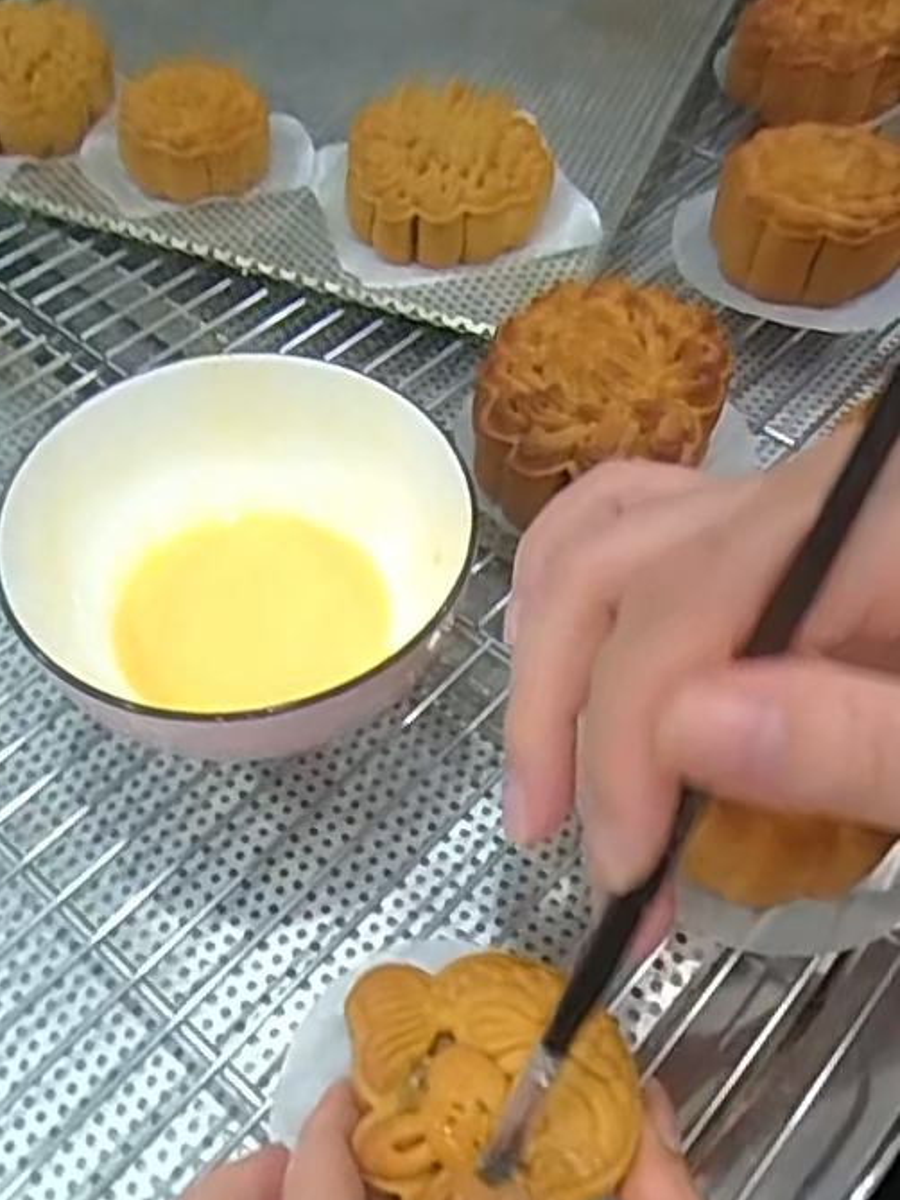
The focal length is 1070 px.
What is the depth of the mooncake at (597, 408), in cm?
33.9
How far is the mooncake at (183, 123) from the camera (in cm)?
43.5
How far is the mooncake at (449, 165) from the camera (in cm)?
42.1
